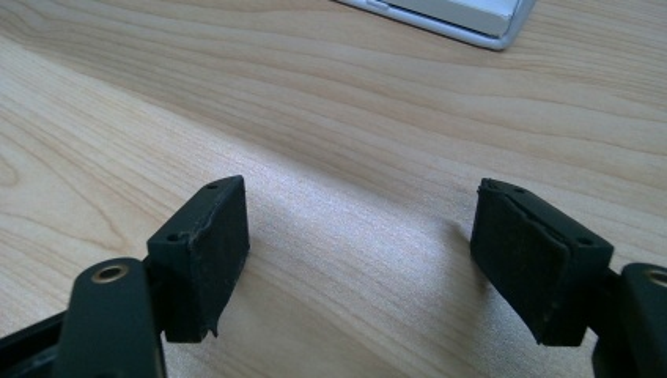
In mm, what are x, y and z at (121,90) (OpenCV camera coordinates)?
(-84, -39, 135)

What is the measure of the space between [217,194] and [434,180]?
0.072m

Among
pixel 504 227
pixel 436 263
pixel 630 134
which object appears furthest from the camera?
pixel 630 134

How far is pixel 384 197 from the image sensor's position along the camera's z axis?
113 mm

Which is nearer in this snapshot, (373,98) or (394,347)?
(394,347)

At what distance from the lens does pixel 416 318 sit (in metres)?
0.095

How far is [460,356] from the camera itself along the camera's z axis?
9.0 cm

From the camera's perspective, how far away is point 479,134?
0.412ft

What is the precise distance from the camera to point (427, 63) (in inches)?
5.62

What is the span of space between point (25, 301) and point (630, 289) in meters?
0.144

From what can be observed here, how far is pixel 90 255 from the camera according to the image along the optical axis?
0.103 metres

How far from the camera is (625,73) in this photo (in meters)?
0.142

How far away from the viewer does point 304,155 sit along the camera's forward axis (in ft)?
0.396

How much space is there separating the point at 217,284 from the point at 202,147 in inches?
2.54

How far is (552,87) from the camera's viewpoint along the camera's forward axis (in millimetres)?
137

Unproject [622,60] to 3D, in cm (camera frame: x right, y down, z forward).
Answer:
(12.4, -5.5, 14.5)

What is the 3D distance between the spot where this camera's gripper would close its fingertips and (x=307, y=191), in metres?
0.018

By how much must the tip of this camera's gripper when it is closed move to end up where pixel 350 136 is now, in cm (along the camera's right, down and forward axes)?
(-0.3, -2.6, 1.2)

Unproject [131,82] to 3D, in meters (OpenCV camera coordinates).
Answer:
(-0.081, -0.043, 0.137)

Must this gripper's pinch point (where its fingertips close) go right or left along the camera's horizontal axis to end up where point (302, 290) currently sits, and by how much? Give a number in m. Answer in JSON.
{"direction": "left", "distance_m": 0.017}

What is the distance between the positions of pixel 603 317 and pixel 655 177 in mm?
87

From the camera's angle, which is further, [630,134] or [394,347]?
[630,134]

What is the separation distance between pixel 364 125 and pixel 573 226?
3.01 inches

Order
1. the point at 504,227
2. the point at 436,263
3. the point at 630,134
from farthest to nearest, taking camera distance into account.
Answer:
1. the point at 630,134
2. the point at 436,263
3. the point at 504,227

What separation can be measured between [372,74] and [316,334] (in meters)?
0.100

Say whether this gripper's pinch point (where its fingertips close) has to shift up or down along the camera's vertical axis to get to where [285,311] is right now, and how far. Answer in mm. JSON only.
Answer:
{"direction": "down", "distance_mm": 28}
